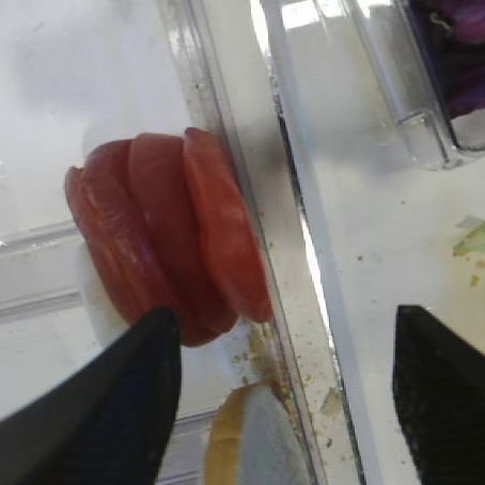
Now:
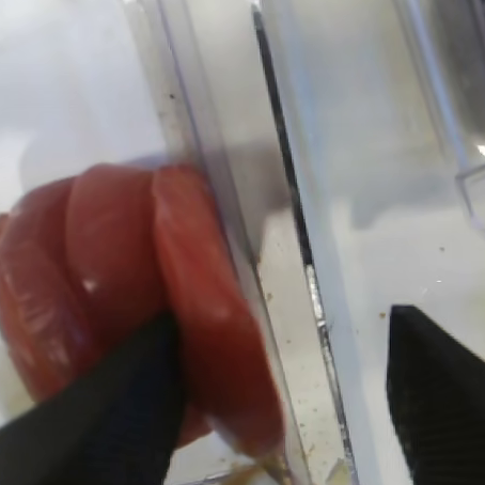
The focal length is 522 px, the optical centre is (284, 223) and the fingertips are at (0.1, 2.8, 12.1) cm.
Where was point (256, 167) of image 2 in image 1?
[259, 140]
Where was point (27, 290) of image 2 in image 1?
[104, 201]
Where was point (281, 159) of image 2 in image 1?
[277, 123]
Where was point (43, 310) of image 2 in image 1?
[116, 213]
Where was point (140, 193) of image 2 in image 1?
[177, 153]
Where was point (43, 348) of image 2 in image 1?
[116, 240]
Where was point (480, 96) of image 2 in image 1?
[416, 79]
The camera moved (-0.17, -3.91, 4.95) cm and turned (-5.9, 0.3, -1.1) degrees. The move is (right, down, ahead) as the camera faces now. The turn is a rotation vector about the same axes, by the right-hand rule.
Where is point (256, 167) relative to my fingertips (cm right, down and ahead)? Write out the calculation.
Match in image 1: (259, 140)
Lens distortion: small
With the camera's turn undone = (259, 140) rotated by (5.9, -0.3, 1.1) degrees = (258, 83)
Shift in y = 83 - 167 = -84 px
Pixels from centre = 83 - 223 = -140 px
Depth = (focal length * move down - pixels from centre * move ahead) / shift = (522 * (-3.91) - (-140) * 4.95) / (-84) = (-2041.02 - (-693)) / (-84) = -1348.02 / (-84) = 16.0 cm
Right of the camera = (x - centre x) * depth / focal length = (256 - 284) * 16.0 / 522 = -0.9 cm
Down from the camera = (y - centre y) * depth / focal length = (167 - 223) * 16.0 / 522 = -1.7 cm
From the fingertips = (right, down, depth) - fingertips = (-0.9, -1.7, 16.0) - (0.1, 2.8, 12.1) = (-1.0, -4.5, 3.9) cm
Between the fingers? no
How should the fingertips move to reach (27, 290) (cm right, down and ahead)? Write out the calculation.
Match in image 1: (104, 201)
Lens distortion: small
With the camera's turn undone = (104, 201) rotated by (5.9, -0.3, 1.1) degrees = (100, 143)
Shift in y = 143 - 290 = -147 px
Pixels from centre = 143 - 223 = -80 px
Depth = (focal length * move down - pixels from centre * move ahead) / shift = (522 * (-3.91) - (-80) * 4.95) / (-147) = (-2041.02 - (-396)) / (-147) = -1645.02 / (-147) = 11.2 cm
Right of the camera = (x - centre x) * depth / focal length = (27 - 284) * 11.2 / 522 = -5.5 cm
Down from the camera = (y - centre y) * depth / focal length = (290 - 223) * 11.2 / 522 = 1.4 cm
From the fingertips = (right, down, depth) - fingertips = (-5.5, 1.4, 11.2) - (0.1, 2.8, 12.1) = (-5.6, -1.4, -0.9) cm
Between the fingers? no
